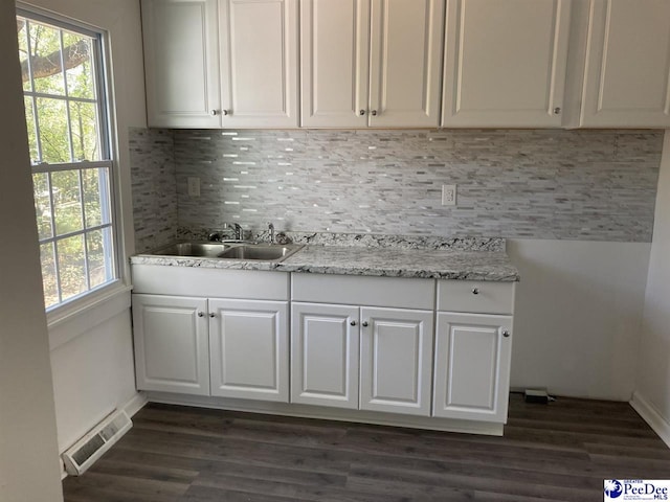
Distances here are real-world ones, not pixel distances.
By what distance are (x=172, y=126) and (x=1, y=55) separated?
5.72 ft

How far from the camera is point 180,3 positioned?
267 cm

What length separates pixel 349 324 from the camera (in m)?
2.54

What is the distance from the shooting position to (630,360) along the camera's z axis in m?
2.91

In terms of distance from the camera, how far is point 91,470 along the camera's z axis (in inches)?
90.8

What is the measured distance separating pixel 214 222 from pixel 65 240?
986 mm

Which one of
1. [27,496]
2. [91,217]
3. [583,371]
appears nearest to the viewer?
[27,496]

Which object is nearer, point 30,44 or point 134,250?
point 30,44

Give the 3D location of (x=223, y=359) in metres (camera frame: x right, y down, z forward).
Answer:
(-0.57, 0.56, 2.70)

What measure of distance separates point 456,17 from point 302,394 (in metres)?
1.97

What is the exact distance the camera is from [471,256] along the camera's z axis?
2.76 meters

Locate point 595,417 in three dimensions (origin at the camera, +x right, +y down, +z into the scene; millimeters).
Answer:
(1375, 882, 2770)

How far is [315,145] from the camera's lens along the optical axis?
2963 mm

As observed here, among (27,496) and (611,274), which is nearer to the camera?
(27,496)

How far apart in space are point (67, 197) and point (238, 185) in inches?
39.7

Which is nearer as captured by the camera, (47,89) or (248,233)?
(47,89)

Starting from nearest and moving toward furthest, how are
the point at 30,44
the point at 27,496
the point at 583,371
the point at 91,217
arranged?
the point at 27,496, the point at 30,44, the point at 91,217, the point at 583,371

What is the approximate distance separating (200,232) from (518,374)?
2051 millimetres

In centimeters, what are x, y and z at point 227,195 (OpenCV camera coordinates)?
(-64, -33, 311)

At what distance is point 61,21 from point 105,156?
0.61 m

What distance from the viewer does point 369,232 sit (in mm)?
2992

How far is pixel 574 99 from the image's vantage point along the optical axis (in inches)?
96.0

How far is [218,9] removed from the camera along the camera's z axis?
2.62 m
